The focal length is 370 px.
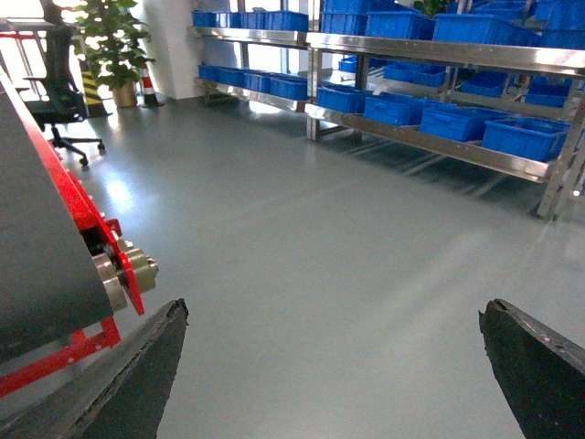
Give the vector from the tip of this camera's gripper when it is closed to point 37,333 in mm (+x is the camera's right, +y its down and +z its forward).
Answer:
(-315, 102, 329)

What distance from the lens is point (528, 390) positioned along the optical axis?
0.082 m

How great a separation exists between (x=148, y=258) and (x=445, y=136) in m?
2.268

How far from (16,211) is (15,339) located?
0.870ft

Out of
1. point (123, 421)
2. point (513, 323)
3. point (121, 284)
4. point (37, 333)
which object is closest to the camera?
point (123, 421)

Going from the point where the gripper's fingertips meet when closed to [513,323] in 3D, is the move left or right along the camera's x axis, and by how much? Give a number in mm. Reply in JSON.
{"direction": "right", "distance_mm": 45}

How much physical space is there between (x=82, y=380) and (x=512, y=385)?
0.094m

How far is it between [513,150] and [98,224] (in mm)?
2193

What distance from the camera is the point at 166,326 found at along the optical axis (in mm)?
85

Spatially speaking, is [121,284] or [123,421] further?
[121,284]

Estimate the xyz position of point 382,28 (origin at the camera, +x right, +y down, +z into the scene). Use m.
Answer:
(0.557, -1.306, 2.394)

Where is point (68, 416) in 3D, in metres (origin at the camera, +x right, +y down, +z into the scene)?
(-0.038, 0.031, 0.061)

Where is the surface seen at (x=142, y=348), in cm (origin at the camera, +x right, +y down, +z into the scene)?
(-3.3, 2.5, 7.7)

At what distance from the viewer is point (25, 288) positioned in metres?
0.437

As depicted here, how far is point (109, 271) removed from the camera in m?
0.488

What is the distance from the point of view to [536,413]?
0.081 m

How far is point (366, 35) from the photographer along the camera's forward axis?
253.6cm

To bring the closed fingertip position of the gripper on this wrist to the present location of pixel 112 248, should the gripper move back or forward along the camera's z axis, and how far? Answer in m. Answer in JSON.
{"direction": "forward", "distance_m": 0.429}

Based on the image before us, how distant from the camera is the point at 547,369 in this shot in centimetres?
7.7

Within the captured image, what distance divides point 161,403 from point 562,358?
0.089 metres

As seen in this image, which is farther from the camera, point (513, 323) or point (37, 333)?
point (37, 333)

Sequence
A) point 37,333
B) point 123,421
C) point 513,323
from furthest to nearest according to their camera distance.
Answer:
point 37,333 > point 513,323 > point 123,421

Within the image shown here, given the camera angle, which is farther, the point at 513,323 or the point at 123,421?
the point at 513,323

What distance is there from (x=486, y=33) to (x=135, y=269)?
225.4cm

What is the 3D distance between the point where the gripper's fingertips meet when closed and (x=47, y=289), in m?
0.465

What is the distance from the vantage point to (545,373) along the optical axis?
77mm

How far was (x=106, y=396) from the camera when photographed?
0.214 ft
